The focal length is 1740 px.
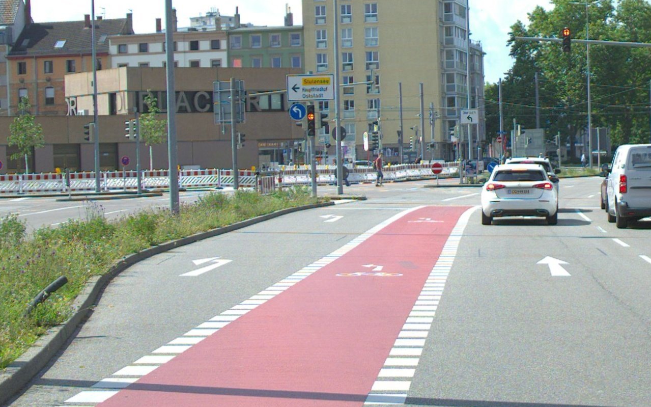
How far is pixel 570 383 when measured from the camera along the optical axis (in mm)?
11831

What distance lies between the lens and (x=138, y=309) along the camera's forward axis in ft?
58.0

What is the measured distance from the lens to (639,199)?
38060 millimetres

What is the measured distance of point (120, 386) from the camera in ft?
38.7

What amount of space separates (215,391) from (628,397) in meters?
2.72

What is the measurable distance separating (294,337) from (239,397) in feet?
12.6

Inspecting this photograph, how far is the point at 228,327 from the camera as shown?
626 inches

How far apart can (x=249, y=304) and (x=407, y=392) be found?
713cm

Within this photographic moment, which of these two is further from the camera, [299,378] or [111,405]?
[299,378]

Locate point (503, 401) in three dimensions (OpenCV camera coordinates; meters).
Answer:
(1.12, 1.23, 10.91)

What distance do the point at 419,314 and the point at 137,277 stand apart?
6558 millimetres

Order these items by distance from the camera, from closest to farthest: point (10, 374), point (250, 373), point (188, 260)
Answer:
point (10, 374), point (250, 373), point (188, 260)

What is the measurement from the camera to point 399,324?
1604 cm

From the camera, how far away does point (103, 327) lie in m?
15.8

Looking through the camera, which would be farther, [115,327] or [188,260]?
[188,260]

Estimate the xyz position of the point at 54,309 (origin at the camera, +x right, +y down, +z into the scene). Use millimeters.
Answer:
(-2305, 900, 14913)

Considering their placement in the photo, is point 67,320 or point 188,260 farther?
point 188,260

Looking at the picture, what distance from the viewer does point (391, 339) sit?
14782mm

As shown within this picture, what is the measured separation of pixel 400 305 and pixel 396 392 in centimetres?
690

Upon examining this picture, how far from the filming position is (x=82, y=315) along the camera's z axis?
15002 millimetres

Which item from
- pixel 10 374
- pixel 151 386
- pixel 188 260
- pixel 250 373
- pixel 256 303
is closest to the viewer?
pixel 10 374

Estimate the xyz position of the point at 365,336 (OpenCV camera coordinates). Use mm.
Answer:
(340, 1131, 14926)

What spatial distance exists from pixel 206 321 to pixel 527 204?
81.2 ft
